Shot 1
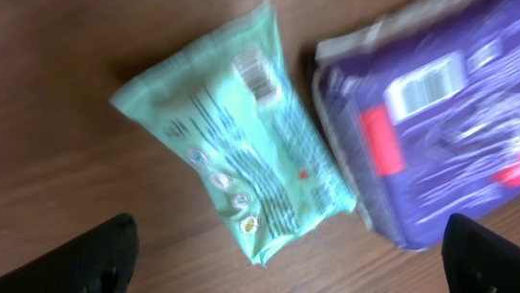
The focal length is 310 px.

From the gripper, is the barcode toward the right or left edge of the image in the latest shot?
right
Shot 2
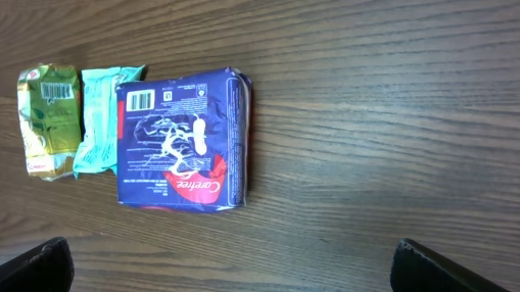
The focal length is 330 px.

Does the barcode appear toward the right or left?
left
